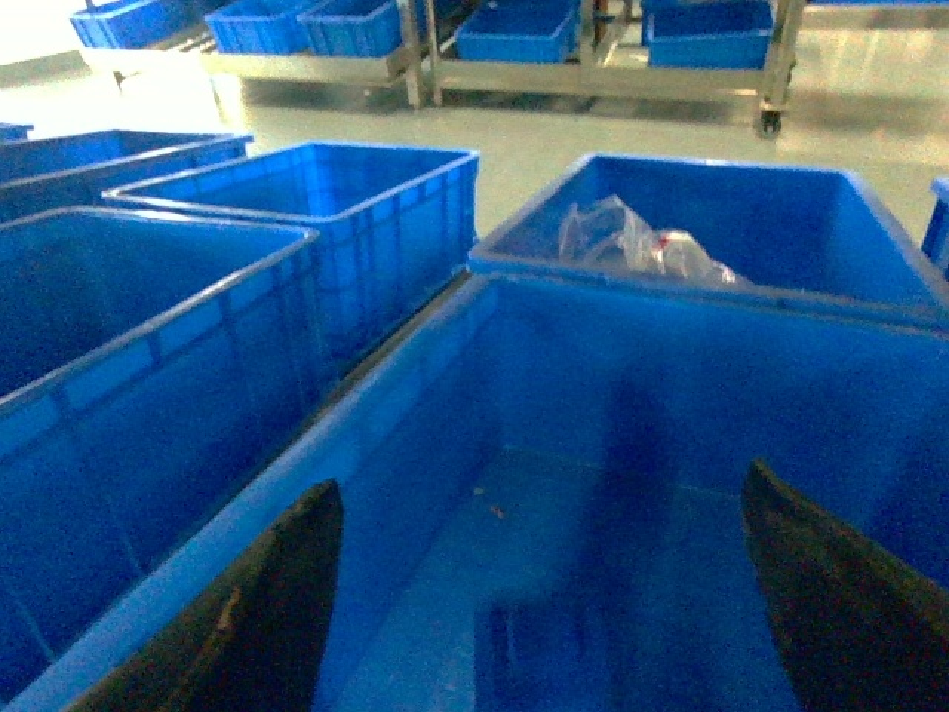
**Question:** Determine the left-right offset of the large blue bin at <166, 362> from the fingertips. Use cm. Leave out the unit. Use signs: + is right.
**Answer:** -21.4

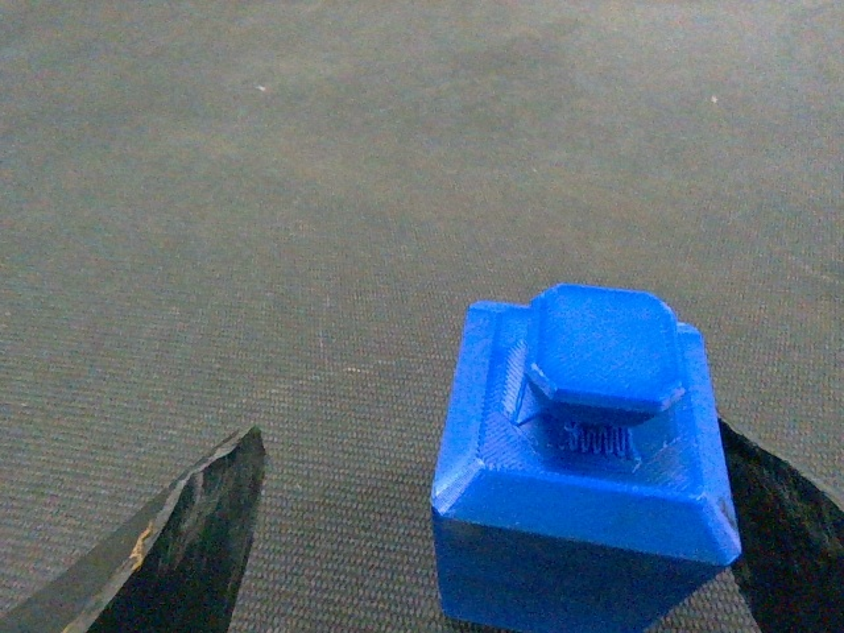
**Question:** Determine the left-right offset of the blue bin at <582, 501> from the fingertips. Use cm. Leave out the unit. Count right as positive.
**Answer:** 1.1

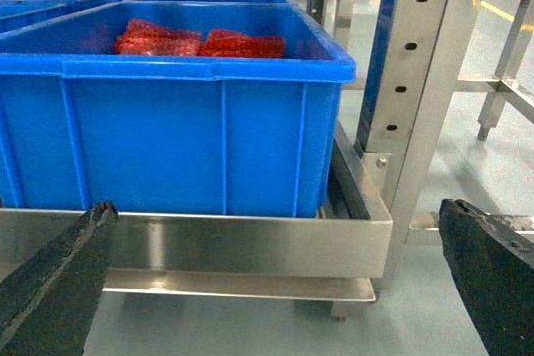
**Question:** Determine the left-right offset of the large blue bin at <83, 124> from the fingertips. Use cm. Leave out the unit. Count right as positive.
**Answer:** -14.8

